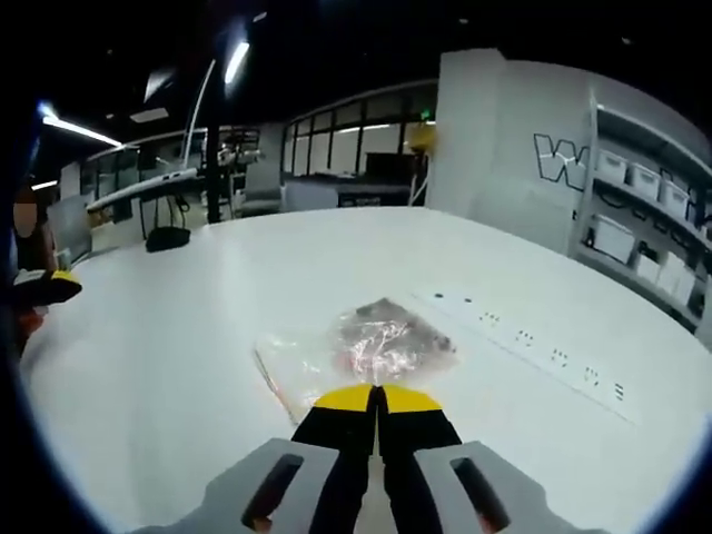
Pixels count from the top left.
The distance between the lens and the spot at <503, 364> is 16.0 cm.
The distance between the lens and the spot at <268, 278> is 25.1 cm.
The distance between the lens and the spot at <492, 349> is 17.6 cm.
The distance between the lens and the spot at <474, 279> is 30.9 cm.
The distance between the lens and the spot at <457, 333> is 19.7 cm.
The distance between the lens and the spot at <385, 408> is 8.7 cm.
